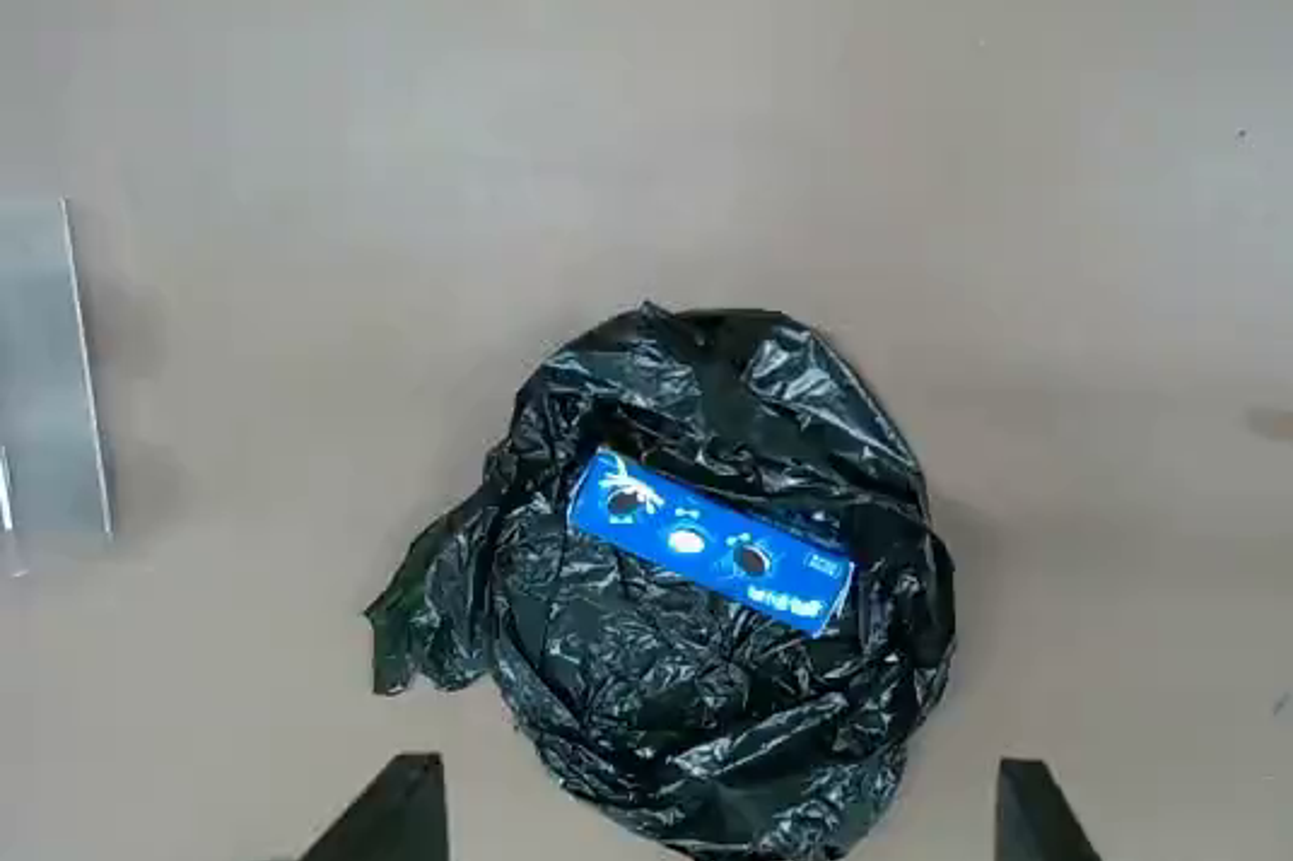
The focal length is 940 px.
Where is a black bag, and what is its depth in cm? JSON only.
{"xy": [736, 739], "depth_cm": 65.5}
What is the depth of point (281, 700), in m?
0.680
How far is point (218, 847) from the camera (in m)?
0.708
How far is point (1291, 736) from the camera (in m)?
0.677
